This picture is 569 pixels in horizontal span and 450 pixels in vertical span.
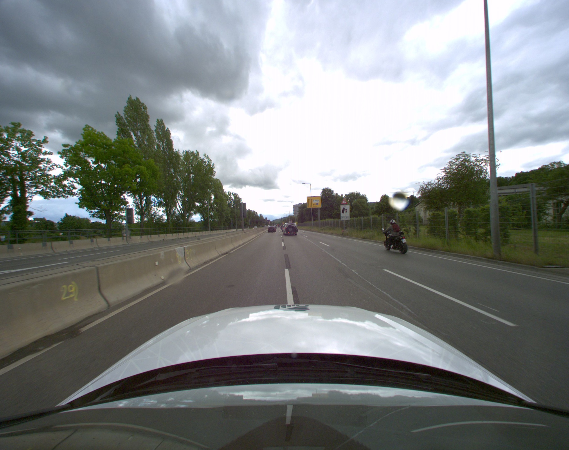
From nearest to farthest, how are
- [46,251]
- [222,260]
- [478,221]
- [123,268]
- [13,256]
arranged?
[123,268] → [222,260] → [478,221] → [13,256] → [46,251]

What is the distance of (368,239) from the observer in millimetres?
18196

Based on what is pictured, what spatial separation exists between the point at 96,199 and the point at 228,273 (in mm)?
25978

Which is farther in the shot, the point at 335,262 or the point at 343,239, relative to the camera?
the point at 343,239

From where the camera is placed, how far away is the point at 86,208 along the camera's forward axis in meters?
27.1

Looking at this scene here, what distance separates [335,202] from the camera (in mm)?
74373

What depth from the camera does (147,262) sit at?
219 inches

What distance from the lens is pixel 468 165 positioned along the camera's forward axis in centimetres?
3314

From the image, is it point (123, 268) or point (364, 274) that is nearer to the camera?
point (123, 268)

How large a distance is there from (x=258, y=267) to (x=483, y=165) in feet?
145

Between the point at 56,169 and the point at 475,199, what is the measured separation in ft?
171

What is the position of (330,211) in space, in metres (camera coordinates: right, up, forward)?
(14.42, 4.19, 72.71)

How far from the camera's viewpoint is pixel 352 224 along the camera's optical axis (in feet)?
102

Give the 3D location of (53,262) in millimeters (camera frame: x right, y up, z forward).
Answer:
(-11202, -1828, 10144)

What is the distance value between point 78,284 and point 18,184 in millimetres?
24921

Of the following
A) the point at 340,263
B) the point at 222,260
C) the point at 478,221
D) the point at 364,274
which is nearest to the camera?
the point at 364,274

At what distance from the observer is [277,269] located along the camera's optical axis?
7416 mm

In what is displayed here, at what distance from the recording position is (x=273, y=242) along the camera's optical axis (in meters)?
18.7

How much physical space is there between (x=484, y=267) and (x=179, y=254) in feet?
32.6

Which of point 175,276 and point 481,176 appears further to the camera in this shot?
point 481,176

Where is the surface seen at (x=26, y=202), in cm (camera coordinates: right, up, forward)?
(-2162, 177, 1760)

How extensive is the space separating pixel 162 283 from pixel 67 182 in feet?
83.7

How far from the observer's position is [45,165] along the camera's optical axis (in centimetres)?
1822
